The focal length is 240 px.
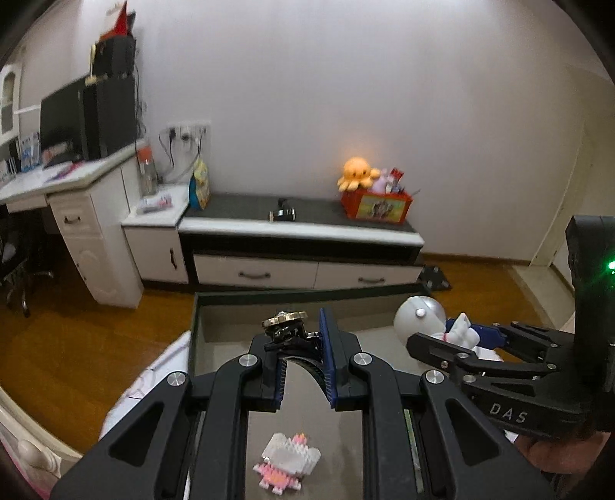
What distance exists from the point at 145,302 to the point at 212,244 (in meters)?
0.535

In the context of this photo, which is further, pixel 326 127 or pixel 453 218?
pixel 453 218

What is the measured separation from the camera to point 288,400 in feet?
0.669

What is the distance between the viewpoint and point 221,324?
244 mm

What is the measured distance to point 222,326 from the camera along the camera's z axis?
0.807 feet

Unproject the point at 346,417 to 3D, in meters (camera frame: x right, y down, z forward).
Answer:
(0.045, 0.165, 0.194)

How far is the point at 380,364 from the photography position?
0.074 m

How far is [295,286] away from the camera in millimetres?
1191

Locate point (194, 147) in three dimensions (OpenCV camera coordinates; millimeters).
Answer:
(-551, -540, 1041)

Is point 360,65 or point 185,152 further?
point 185,152

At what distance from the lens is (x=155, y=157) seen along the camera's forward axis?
103.3 cm

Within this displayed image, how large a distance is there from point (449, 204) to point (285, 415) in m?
1.683

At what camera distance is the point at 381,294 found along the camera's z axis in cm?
27.9

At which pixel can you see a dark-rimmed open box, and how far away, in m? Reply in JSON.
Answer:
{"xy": [291, 295], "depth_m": 0.250}

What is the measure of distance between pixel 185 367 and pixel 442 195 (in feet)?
5.434

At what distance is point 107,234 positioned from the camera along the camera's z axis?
75.0 cm

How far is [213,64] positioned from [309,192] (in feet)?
2.877

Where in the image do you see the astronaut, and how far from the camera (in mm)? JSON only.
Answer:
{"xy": [427, 317], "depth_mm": 153}

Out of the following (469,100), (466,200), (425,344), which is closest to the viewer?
(425,344)
